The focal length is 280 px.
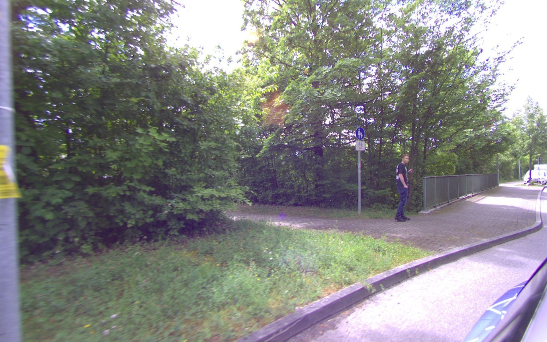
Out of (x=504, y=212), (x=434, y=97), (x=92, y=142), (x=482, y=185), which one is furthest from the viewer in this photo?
(x=482, y=185)

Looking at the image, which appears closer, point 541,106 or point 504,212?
point 504,212

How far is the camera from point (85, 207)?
3830 mm

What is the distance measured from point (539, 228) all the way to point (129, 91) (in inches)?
376

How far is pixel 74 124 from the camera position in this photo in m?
3.95

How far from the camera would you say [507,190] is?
1929 centimetres

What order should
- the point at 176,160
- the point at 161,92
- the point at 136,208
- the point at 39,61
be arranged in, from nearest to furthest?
the point at 39,61, the point at 136,208, the point at 161,92, the point at 176,160

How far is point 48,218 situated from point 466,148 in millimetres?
24127

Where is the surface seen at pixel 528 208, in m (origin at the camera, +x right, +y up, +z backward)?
(9.70, -1.46, -10.60)

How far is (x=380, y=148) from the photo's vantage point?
11.6m

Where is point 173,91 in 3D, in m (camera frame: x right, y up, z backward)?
(-1.59, 1.22, -4.69)

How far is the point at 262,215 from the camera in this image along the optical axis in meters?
10.2

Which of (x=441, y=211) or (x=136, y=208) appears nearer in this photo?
(x=136, y=208)

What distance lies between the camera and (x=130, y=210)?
13.5 ft

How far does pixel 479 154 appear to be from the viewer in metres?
20.3

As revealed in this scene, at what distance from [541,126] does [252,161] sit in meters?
30.5

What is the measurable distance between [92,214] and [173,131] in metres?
1.78

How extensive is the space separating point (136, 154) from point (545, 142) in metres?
36.4

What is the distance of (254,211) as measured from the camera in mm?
11772

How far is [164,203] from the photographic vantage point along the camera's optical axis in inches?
185

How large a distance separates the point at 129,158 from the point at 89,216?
1069mm

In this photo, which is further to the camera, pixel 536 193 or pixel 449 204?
pixel 536 193

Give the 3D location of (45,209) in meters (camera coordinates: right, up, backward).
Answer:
(-2.66, -0.48, -3.35)
